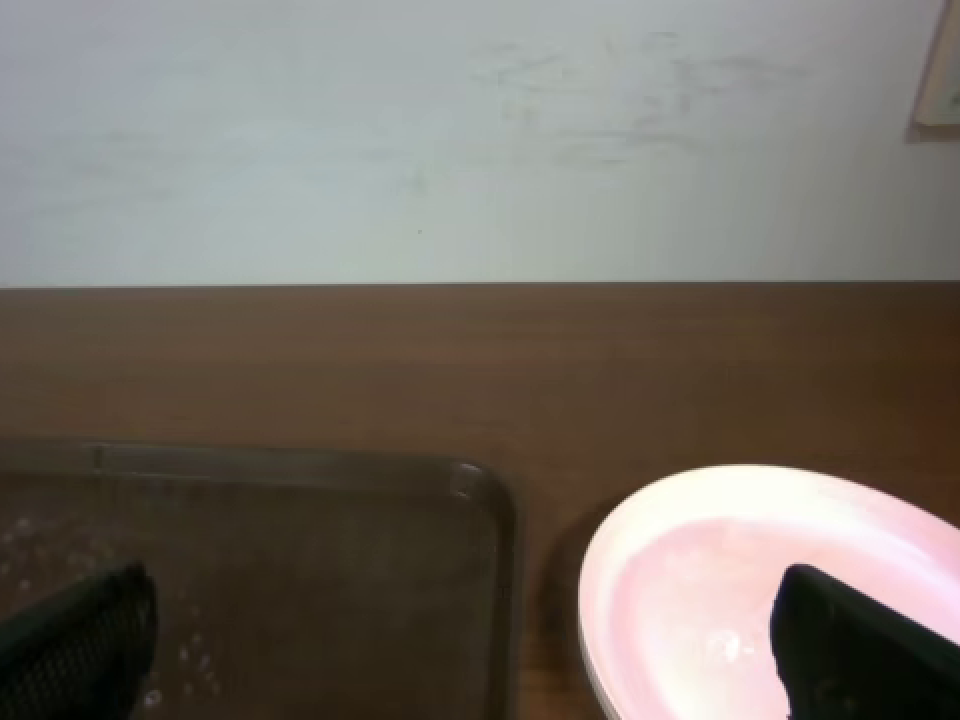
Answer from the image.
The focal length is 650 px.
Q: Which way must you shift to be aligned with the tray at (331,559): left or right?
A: Left.
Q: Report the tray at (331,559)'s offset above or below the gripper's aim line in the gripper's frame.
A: Down: 15.7 cm.
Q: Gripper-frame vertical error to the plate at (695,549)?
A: Down: 14.5 cm.
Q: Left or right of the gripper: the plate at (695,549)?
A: Right.
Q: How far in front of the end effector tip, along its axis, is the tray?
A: 18.3 cm.
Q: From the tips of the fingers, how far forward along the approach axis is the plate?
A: 17.7 cm.
